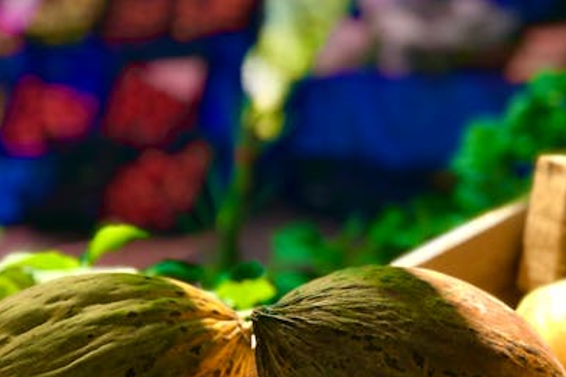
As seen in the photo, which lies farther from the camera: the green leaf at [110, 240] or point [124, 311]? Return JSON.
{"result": "green leaf at [110, 240]"}
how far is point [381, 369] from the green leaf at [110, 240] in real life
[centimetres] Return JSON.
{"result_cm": 50.4}
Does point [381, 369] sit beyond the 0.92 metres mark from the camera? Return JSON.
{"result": true}
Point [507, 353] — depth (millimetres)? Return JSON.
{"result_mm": 1294}
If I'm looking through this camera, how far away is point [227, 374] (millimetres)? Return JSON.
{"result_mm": 1342}
